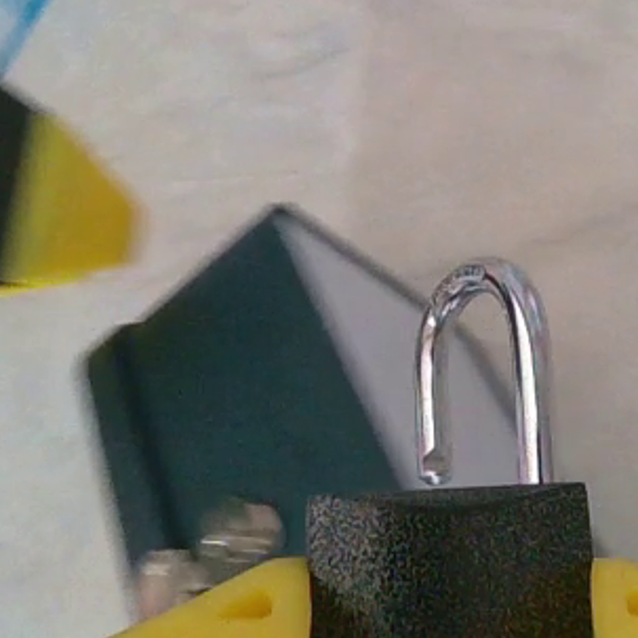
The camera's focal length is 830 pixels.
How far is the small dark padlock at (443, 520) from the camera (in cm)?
8.9
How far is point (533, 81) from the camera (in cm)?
35.1
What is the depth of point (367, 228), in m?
0.372
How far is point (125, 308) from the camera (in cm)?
44.3
